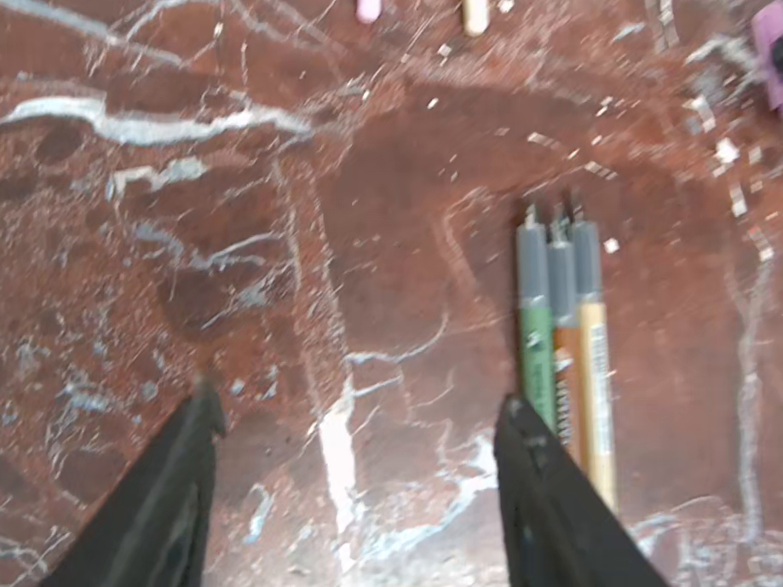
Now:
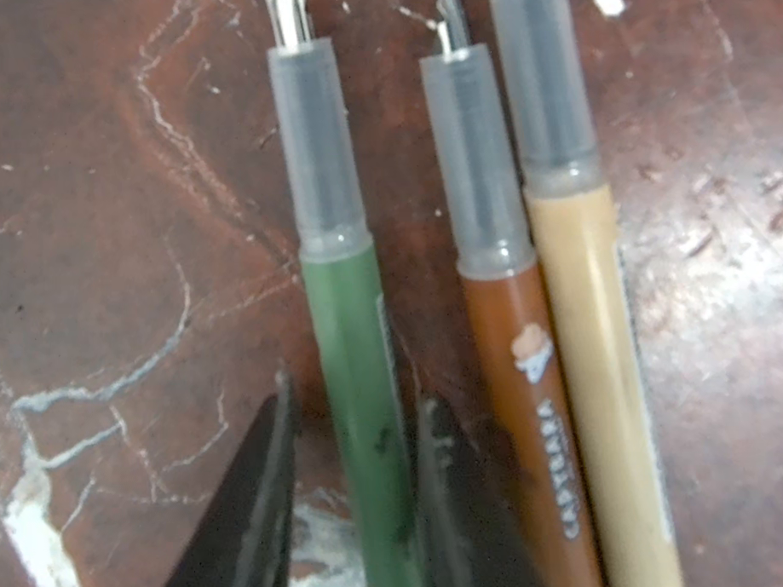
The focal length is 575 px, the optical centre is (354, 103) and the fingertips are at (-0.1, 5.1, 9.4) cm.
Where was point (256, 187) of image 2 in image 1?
[484, 277]
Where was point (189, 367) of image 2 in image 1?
[440, 354]
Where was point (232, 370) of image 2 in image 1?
[459, 359]
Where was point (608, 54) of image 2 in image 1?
[607, 262]
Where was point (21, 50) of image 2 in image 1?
[395, 191]
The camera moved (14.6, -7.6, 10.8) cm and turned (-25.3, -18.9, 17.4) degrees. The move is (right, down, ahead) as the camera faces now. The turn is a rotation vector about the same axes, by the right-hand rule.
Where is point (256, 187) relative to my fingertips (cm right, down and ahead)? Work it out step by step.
Match in image 1: (484, 277)
Lens distortion: small
With the camera's turn undone = (484, 277) rotated by (25.3, 18.9, -17.4) degrees = (717, -60)
Shift in x = 717 - 256 = 461 px
Pixels from centre = 717 - 354 = 363 px
Depth = (focal length × move right - pixels from centre × move ahead) / shift = (575 × 14.6 - 363 × 10.8) / 461 = (8395 - 3920.4) / 461 = 4474.6 / 461 = 9.7 cm
Right of the camera = (x - centre x) × depth / focal length = (256 - 354) × 9.7 / 575 = -1.7 cm
Down from the camera = (y - centre y) × depth / focal length = (187 - 103) × 9.7 / 575 = 1.4 cm
Offset = (right, down, depth) - fingertips = (-1.7, 1.4, 9.7) - (-0.1, 5.1, 9.4) = (-1.6, -3.7, 0.3) cm
Is that point where the fingertips would close? no
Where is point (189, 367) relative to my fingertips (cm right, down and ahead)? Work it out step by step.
Match in image 1: (440, 354)
Lens distortion: small
With the camera's turn undone = (440, 354) rotated by (25.3, 18.9, -17.4) degrees = (675, 32)
Shift in x = 675 - 189 = 486 px
Pixels from centre = 675 - 354 = 321 px
Depth = (focal length × move right - pixels from centre × move ahead) / shift = (575 × 14.6 - 321 × 10.8) / 486 = (8395 - 3466.8) / 486 = 4928.2 / 486 = 10.1 cm
Right of the camera ≈ -2.9 cm
Down from the camera ≈ 4.4 cm
Offset = (right, down, depth) - fingertips = (-2.9, 4.4, 10.1) - (-0.1, 5.1, 9.4) = (-2.8, -0.7, 0.7) cm
Is that point where the fingertips would close? maybe
